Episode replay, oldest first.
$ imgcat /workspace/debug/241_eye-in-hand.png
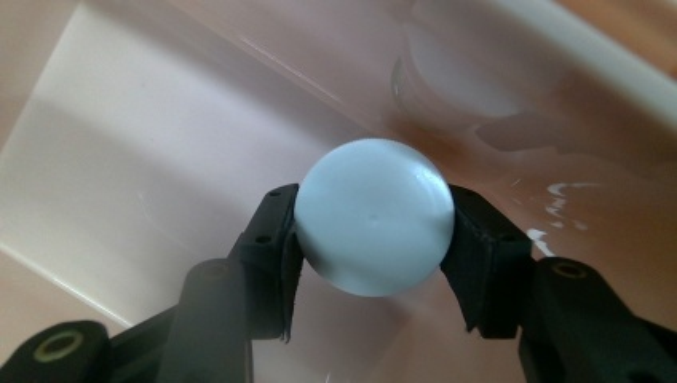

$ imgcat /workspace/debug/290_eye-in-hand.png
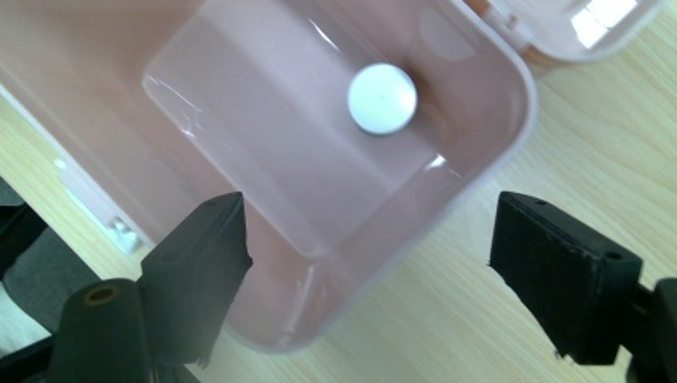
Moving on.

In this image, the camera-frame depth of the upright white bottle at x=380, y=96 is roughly 8.0 inches.
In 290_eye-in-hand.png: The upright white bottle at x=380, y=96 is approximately 1.6 inches in width.
